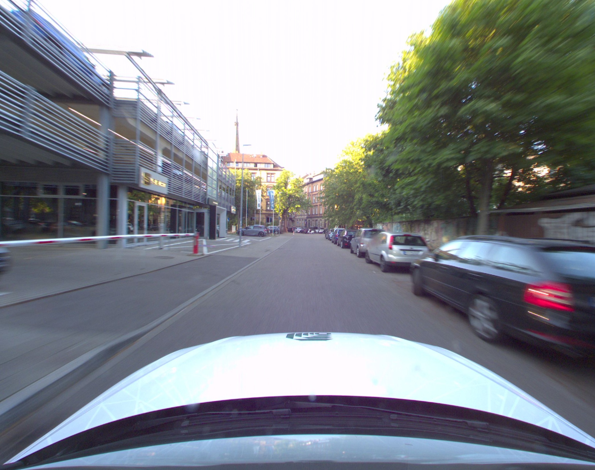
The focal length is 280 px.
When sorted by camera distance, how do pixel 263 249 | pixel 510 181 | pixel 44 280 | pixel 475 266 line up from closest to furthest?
1. pixel 475 266
2. pixel 44 280
3. pixel 510 181
4. pixel 263 249

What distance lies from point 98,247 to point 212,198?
47.9 ft

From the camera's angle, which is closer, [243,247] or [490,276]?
[490,276]

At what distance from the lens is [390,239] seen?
31.8ft

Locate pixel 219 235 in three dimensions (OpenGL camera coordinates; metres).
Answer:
(-8.28, 0.01, -29.50)

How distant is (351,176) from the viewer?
30934mm

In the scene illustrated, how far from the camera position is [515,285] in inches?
130

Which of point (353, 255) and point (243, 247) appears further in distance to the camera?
point (243, 247)

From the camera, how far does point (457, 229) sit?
44.7 ft

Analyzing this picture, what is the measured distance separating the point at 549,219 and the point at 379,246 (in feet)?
16.4

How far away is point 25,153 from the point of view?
39.2ft

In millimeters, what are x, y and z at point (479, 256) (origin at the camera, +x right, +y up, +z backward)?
(2830, -333, -4204)

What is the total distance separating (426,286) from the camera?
5.95m

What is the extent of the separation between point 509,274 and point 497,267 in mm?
336

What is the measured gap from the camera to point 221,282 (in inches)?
302

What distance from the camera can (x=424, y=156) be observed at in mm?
7809

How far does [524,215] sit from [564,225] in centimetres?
142

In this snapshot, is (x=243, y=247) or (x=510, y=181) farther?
(x=243, y=247)

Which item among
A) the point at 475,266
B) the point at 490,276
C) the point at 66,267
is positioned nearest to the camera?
the point at 490,276

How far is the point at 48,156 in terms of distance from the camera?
40.0 feet

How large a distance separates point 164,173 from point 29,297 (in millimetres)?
15909

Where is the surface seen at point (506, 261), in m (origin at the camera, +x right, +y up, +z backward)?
(2.86, -0.36, -3.69)

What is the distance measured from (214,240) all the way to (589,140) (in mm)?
23013
